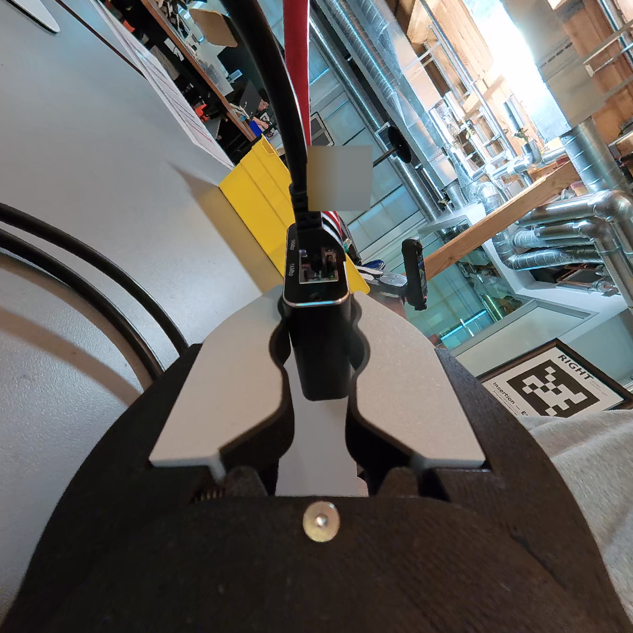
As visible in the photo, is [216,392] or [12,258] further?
[12,258]

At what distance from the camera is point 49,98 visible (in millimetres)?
214

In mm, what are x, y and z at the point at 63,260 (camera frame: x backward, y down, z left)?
(-142, -25, 113)

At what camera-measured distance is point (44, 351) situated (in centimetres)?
11.1

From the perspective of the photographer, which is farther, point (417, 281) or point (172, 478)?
point (417, 281)

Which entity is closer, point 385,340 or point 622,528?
point 385,340

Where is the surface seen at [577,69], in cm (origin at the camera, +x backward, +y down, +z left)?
(-202.7, -170.7, -180.8)

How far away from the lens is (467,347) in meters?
3.976

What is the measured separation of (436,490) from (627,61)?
12.792 ft

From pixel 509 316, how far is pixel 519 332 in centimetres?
32.5

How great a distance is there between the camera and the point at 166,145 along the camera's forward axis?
383 millimetres

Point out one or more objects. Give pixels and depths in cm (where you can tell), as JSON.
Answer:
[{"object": "thick black cable", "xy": [277, 76]}, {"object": "flat red cord", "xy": [297, 25]}, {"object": "switch", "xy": [322, 350], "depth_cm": 11.0}]

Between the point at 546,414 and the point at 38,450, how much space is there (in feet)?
3.274

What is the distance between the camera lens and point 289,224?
46.6 cm

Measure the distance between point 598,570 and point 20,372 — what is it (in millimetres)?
149

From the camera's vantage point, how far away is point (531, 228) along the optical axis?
3545mm

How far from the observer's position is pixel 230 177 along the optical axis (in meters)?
0.473

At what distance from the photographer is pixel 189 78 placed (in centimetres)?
235.0
